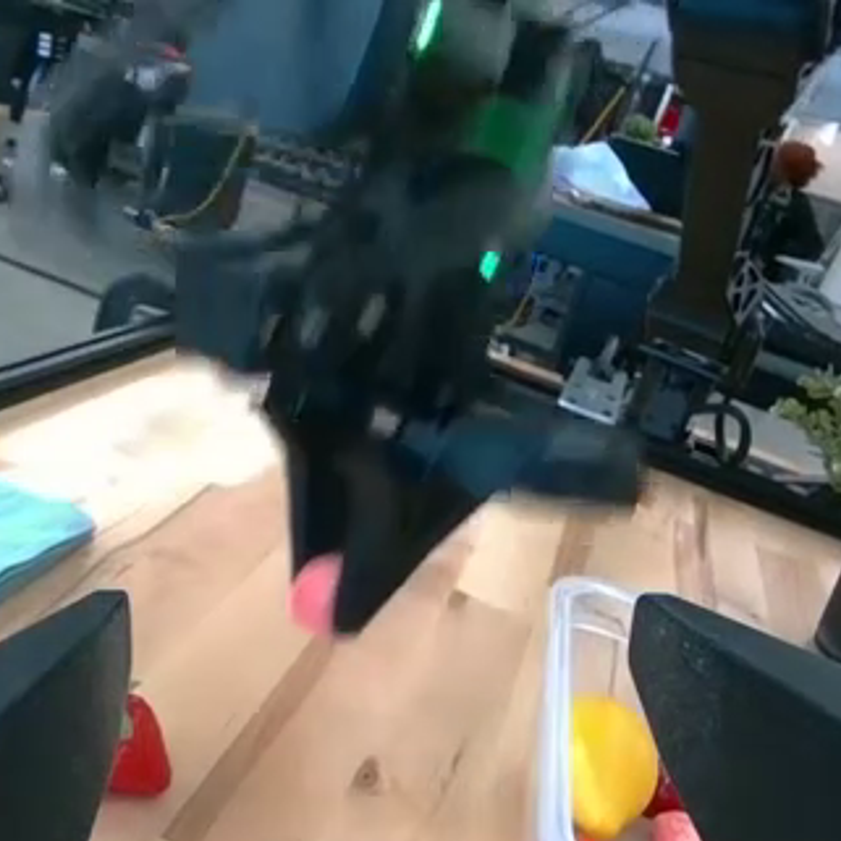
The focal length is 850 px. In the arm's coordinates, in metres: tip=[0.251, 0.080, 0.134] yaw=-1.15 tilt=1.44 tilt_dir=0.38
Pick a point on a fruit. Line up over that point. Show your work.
Fruit: at (320, 601)
Going straight down, the gripper lands: below the image
Offset right in the image ≈ 0.023 m
Offset up in the image ≈ 0.163 m
Image right, in the arm's axes = (cos(yaw), sin(yaw)) = (cos(-1.15), sin(-1.15)) = (0.408, -0.913)
Image up, in the arm's axes = (-sin(yaw), cos(yaw)) = (0.913, 0.408)
Move = offset right × image right + offset up × image up = 0.023 × (0.408, -0.913) + 0.163 × (0.913, 0.408) = (0.158, 0.046) m
New position = tip + move = (0.251, 0.080) + (0.158, 0.046) = (0.409, 0.126) m
Length of the move = √(0.158² + 0.046²) = 0.165 m
Lined up to begin with (within 0.02 m)? 0.165 ≥ 0.02, so no
